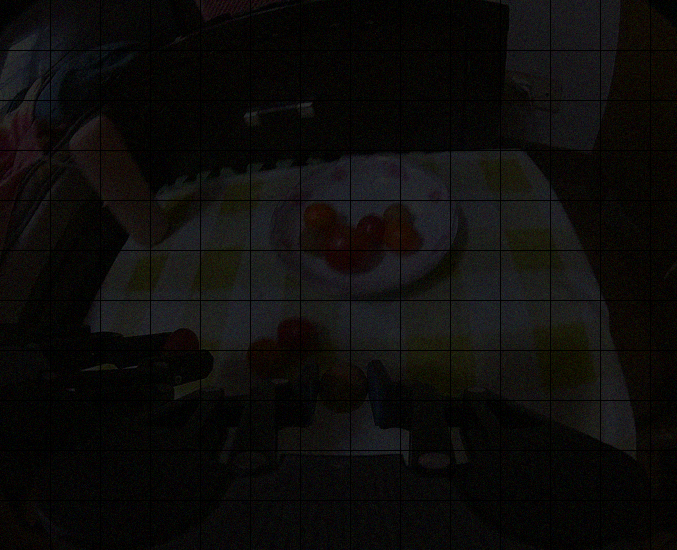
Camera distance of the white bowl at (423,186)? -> 0.310 m
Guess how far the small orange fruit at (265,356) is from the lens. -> 0.241 m
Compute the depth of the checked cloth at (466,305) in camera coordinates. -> 0.258 m
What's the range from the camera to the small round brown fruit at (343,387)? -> 0.132 m
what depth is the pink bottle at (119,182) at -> 0.277 m
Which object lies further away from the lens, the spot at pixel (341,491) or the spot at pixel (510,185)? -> the spot at pixel (510,185)
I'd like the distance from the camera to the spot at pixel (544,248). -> 0.267 m
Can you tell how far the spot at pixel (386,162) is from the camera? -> 0.329 m
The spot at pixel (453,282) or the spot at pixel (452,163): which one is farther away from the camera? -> the spot at pixel (452,163)
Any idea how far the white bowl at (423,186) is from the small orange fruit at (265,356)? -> 0.228 m
